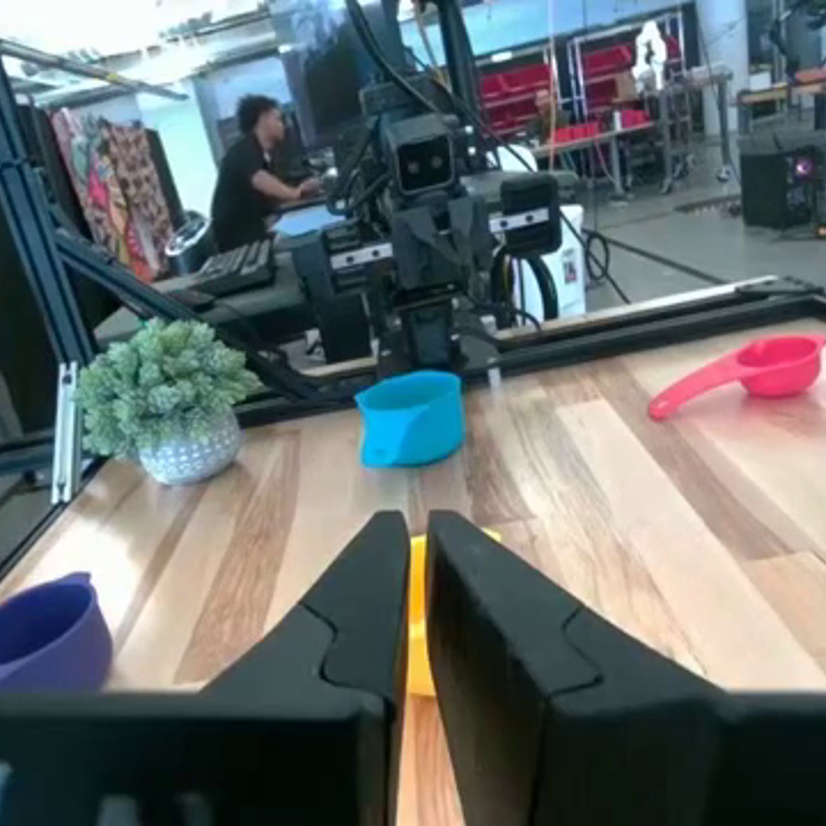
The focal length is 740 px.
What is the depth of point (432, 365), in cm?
74.1
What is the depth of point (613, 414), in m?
0.606
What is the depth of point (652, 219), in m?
5.026
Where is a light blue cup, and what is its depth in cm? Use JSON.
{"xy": [411, 404], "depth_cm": 63.7}
